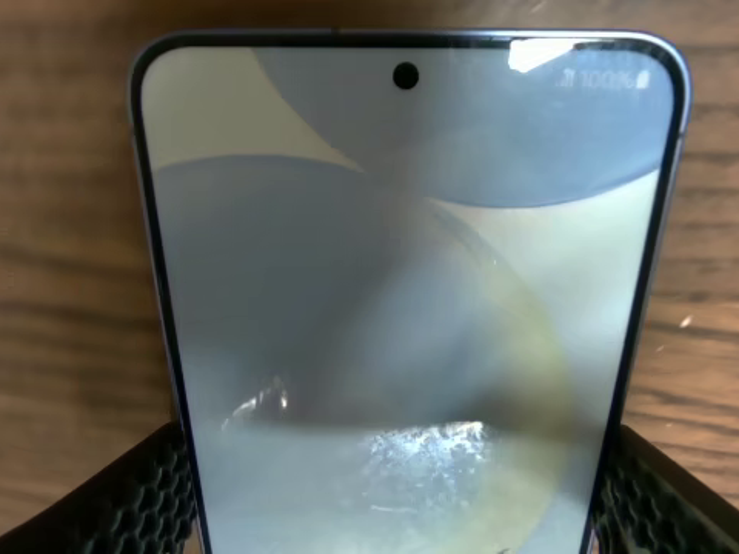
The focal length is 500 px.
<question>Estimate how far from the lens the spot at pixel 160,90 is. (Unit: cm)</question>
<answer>The spot at pixel 160,90 sits about 6.6 centimetres away.</answer>
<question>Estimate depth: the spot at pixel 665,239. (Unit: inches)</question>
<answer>Approximately 3.2 inches.</answer>
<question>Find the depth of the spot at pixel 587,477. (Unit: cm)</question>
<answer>8.8 centimetres or so.</answer>
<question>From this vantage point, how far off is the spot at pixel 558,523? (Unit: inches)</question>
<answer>Around 3.6 inches.</answer>
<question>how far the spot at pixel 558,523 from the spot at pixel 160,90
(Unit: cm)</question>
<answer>Roughly 9.8 centimetres in a straight line.</answer>
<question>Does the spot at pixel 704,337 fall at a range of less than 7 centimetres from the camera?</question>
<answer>no</answer>
